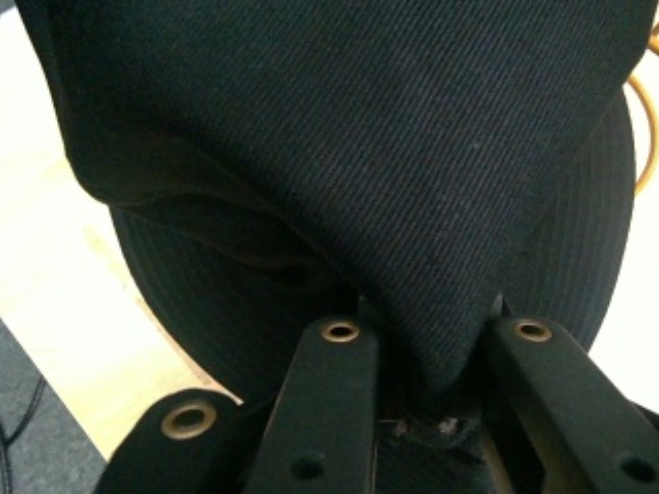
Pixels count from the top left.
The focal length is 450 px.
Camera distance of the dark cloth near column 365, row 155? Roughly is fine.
Around 70 mm

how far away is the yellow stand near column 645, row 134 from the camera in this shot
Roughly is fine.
Around 348 mm

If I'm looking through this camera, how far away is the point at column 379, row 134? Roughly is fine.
Around 70 mm

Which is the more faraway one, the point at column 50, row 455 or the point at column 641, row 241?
The point at column 50, row 455

